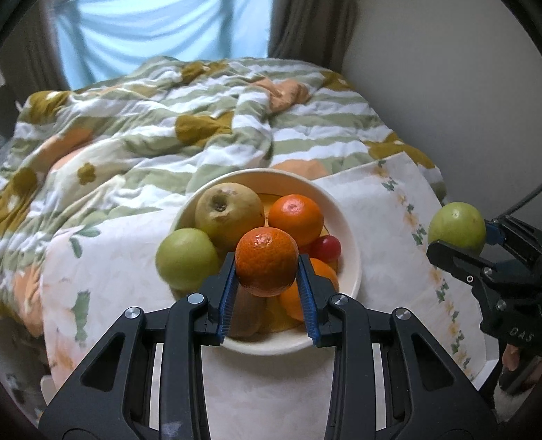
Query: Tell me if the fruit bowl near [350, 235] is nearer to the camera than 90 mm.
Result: no
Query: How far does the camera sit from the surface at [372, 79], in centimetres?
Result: around 83.8 cm
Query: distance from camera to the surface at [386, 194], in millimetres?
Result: around 304 mm
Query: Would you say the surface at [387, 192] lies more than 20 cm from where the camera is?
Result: yes
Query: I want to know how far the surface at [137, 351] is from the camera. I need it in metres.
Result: around 0.051 m
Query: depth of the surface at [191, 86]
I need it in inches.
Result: around 28.3 in
